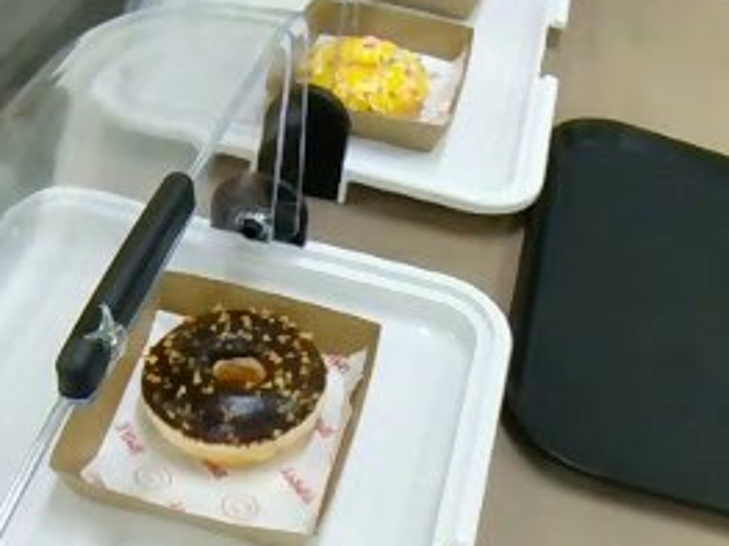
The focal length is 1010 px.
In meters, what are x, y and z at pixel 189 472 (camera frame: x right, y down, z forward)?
(-0.086, 0.097, 0.480)

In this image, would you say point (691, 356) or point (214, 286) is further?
point (691, 356)

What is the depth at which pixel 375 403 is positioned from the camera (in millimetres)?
536

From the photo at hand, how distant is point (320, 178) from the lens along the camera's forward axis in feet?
2.120

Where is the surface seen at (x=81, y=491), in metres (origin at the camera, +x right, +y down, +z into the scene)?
(-0.132, 0.100, 0.447)

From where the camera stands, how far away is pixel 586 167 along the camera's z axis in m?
0.731

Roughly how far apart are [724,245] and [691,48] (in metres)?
0.297

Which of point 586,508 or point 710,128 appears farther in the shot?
point 710,128

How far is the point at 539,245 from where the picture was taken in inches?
25.60

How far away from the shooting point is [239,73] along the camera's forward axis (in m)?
0.431

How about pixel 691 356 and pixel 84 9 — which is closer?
pixel 691 356

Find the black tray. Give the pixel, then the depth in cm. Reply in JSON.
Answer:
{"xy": [716, 317], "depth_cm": 63.3}

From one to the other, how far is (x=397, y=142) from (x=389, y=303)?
0.161 metres

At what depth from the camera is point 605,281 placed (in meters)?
0.640

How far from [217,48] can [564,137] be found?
37.1cm

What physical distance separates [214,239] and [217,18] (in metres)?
0.166

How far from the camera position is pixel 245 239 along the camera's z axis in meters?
0.565

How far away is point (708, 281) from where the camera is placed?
0.658 metres
